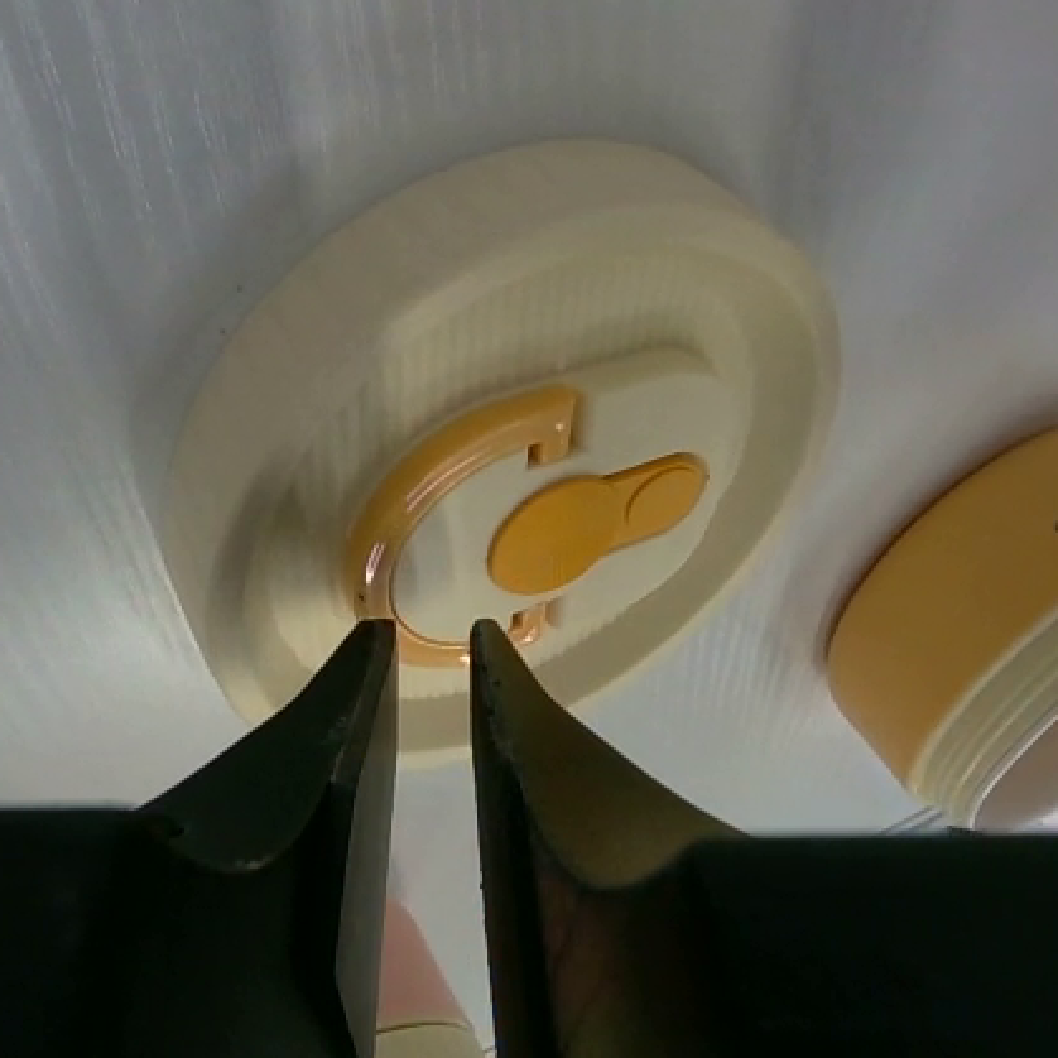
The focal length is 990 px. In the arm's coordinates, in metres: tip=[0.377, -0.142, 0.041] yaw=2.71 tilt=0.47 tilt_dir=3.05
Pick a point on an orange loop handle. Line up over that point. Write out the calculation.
Orange loop handle: at (445, 475)
Going straight down, the gripper lands at: (402, 607)
Gap right in the image ≈ 0.006 m
Gap up in the image ≈ 0.026 m
Image right, in the arm's axes = (cos(yaw), sin(yaw)) = (cos(2.71), sin(2.71)) = (-0.908, 0.418)
Image up, in the arm's axes = (-sin(yaw), cos(yaw)) = (-0.418, -0.908)
Move = gap right · image right + gap up · image up = 0.006 · (-0.908, 0.418) + 0.026 · (-0.418, -0.908) = (-0.016, -0.021) m
Target = tip + move = (0.377, -0.142) + (-0.016, -0.021) = (0.361, -0.163) m
Distance to move = √((-0.016)² + (-0.021)²) = 0.026 m
Lined up already (within 0.02 m)? 0.026 ≥ 0.02, so no
